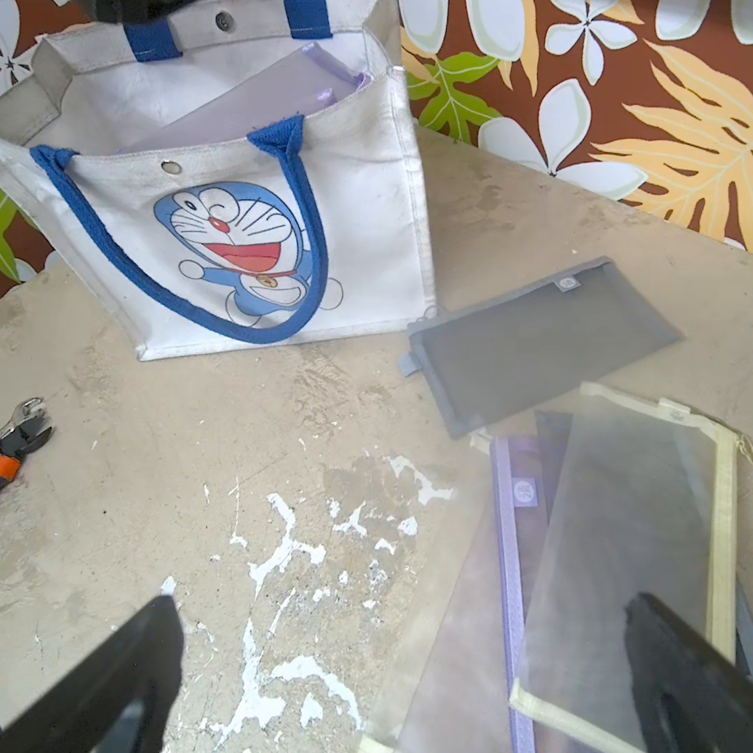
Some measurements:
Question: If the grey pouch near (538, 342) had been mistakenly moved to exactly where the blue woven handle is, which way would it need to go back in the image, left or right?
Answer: right

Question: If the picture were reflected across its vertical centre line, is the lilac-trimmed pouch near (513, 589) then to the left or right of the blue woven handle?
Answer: left

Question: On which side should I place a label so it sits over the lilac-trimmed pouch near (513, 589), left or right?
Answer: right

